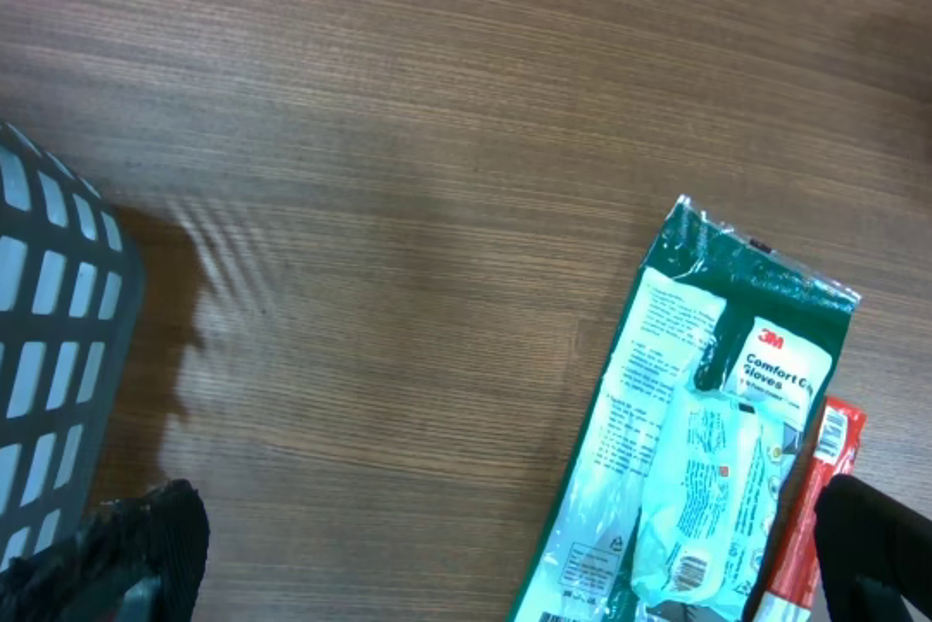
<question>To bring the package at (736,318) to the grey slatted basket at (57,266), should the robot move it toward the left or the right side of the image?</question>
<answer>Left.</answer>
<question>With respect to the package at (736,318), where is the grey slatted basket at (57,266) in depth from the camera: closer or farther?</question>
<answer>Closer.</answer>
